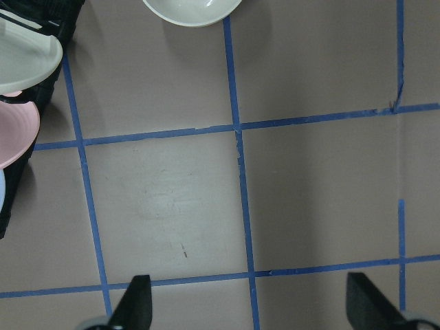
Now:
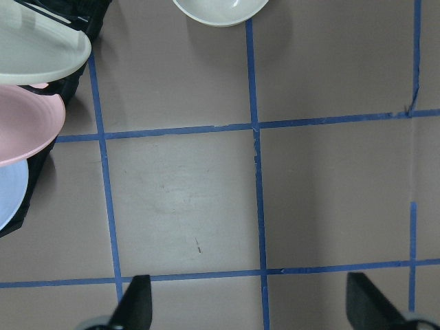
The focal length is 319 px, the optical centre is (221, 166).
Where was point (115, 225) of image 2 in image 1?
[98, 232]
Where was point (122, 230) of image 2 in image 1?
[105, 237]
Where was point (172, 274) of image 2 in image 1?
[159, 280]
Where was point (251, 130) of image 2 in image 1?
[233, 132]
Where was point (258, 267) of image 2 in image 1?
[246, 270]
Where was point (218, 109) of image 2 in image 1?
[199, 111]
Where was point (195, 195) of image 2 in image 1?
[179, 200]
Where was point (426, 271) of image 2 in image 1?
[415, 268]
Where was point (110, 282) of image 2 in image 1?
[96, 289]
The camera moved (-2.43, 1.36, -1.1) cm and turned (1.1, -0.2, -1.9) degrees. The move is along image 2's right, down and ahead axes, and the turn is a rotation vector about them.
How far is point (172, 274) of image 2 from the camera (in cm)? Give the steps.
Match in image 1: (159, 280)
Lens distortion: small
Without the rotation = (159, 280) rotated by (-1.1, 0.2, 1.9) degrees = (156, 285)
Disparity in x = 156 - 172 = -16 px
Pixels from centre = 156 - 221 = -65 px
Depth = (focal length * move right - pixels from centre * move ahead) / disparity = (319 * (-2.43) - (-65) * (-1.1)) / (-16) = (-775.17 - 71.5) / (-16) = -846.67 / (-16) = 52.9 cm
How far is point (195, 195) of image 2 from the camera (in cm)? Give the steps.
Match in image 1: (179, 200)
Lens distortion: small
Without the rotation = (179, 200) rotated by (-1.1, 0.2, 1.9) degrees = (179, 205)
Disparity in x = 179 - 195 = -16 px
Pixels from centre = 179 - 221 = -42 px
Depth = (focal length * move right - pixels from centre * move ahead) / disparity = (319 * (-2.43) - (-42) * (-1.1)) / (-16) = (-775.17 - 46.2) / (-16) = -821.37 / (-16) = 51.3 cm
